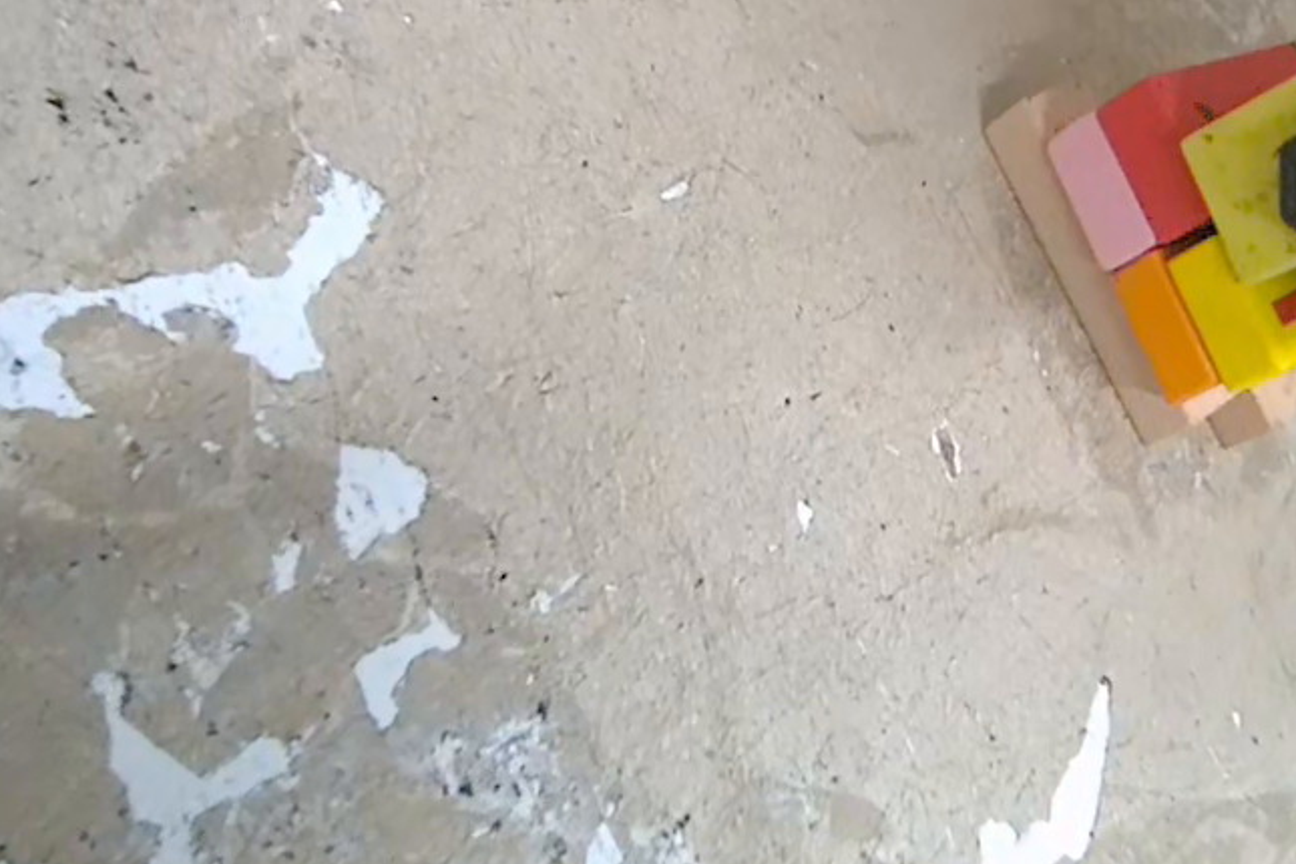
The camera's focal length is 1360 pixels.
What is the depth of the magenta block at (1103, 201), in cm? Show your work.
True size ≈ 3.0 cm
Endpoints: (1068, 125), (1131, 260)
Size in the image = √((1131 − 1068)² + (260 − 125)²) = 149 px
Depth = focal length × true size ÷ size in the image = 1360 × 3.0 ÷ 149 = 27.4 cm
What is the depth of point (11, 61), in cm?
19.0
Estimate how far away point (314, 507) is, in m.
0.19
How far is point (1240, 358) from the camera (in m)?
0.27
